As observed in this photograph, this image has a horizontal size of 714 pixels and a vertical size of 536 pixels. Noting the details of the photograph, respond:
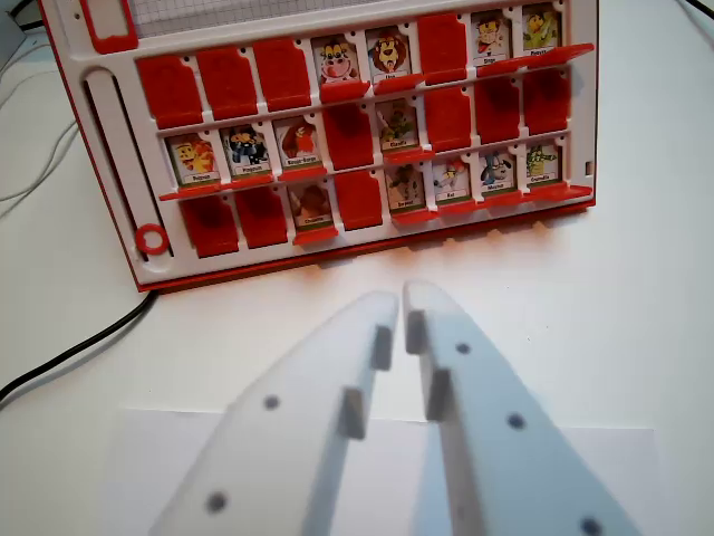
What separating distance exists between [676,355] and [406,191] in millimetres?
186

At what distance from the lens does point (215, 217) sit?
0.792ft

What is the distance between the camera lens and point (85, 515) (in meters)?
0.202

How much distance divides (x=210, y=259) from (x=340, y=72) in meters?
0.141

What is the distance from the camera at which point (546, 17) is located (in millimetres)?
231

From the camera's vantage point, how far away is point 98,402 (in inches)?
9.01

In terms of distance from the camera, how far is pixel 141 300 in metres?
0.257

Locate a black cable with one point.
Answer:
(76, 350)

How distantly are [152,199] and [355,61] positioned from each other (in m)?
0.146

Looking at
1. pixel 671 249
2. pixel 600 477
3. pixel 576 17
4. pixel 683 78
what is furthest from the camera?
pixel 683 78

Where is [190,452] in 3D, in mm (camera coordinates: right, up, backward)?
(-94, -108, -213)

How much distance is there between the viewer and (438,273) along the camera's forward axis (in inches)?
10.06

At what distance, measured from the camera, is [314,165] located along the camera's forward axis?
0.240 meters

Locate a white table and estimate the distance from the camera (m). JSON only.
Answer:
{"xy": [625, 290], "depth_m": 0.243}

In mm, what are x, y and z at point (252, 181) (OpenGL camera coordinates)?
(-66, 46, -233)

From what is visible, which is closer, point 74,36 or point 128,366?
point 74,36

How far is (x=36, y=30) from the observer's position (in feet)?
1.285

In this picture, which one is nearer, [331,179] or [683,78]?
[331,179]

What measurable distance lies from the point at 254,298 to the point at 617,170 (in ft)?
0.907
